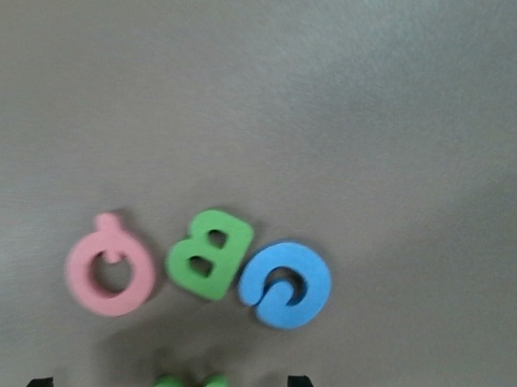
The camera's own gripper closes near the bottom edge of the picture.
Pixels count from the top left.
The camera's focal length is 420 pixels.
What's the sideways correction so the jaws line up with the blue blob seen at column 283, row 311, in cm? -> 4.2 cm to the right
